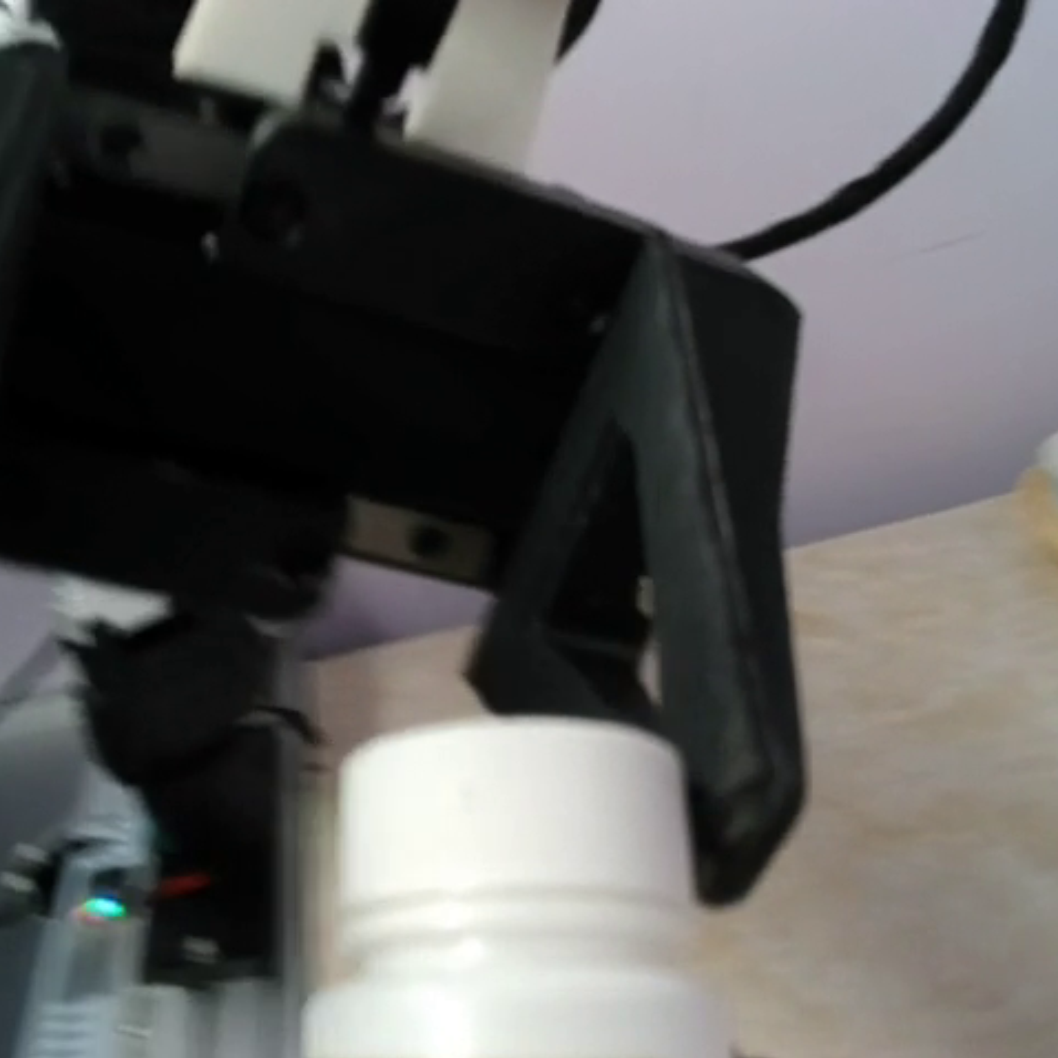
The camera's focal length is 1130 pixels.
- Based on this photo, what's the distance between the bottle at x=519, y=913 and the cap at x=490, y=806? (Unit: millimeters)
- 8 mm
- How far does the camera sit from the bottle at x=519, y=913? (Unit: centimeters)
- 7.2 cm
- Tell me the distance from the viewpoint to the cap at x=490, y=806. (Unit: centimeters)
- 7.7 cm
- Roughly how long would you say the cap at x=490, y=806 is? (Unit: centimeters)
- 2.6 cm
